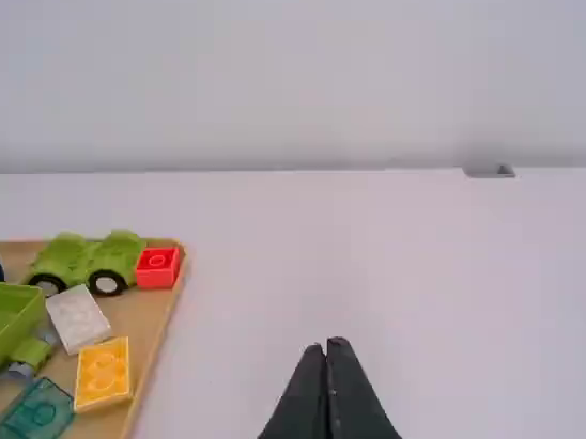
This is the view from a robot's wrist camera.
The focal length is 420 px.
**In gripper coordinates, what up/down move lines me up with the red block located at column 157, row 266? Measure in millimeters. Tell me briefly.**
Move the gripper 130 millimeters down.

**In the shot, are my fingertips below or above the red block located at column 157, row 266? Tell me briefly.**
In the shot, the fingertips are below the red block located at column 157, row 266.

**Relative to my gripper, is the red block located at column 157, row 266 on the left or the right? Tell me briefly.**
I'm going with left.

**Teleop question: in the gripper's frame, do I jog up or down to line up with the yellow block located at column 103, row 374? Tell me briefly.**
Go down.

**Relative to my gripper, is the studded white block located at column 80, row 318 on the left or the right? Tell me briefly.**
I'm going with left.

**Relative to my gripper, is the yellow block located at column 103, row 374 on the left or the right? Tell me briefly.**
I'm going with left.

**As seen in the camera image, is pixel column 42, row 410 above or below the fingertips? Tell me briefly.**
In the camera image, pixel column 42, row 410 is below the fingertips.

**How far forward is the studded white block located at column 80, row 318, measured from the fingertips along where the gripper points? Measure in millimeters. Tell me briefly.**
The studded white block located at column 80, row 318: 183 millimeters.

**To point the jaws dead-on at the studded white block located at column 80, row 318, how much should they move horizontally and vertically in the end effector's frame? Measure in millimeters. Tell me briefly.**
The gripper should go 192 millimeters left and 144 millimeters down.

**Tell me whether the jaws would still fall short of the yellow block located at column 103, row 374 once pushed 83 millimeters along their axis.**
Yes.

